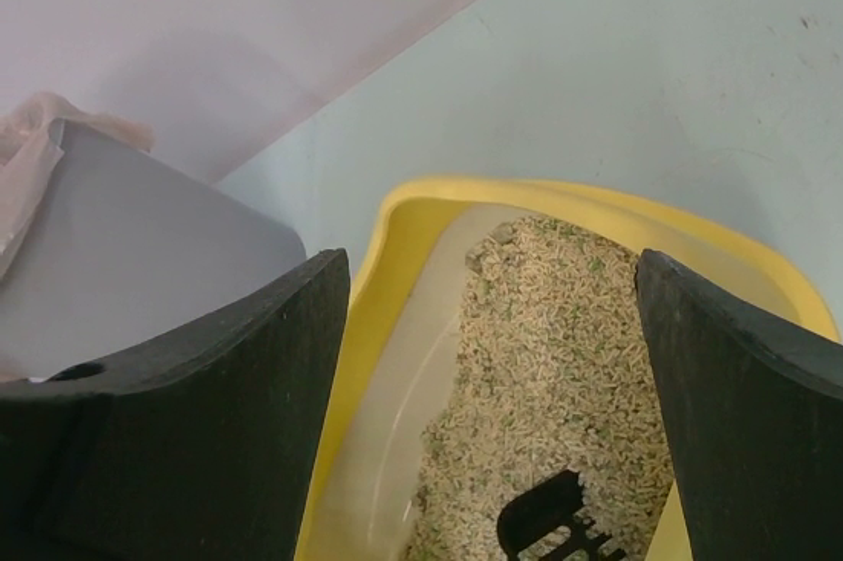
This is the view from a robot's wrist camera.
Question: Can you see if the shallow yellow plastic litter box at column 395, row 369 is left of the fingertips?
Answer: yes

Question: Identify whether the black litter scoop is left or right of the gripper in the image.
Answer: right

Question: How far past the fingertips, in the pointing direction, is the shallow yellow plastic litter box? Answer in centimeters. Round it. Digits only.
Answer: 10

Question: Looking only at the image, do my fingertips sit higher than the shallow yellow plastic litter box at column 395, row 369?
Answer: yes

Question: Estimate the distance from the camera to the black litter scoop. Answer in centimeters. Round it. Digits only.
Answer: 36

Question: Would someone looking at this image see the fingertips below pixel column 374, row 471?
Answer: no

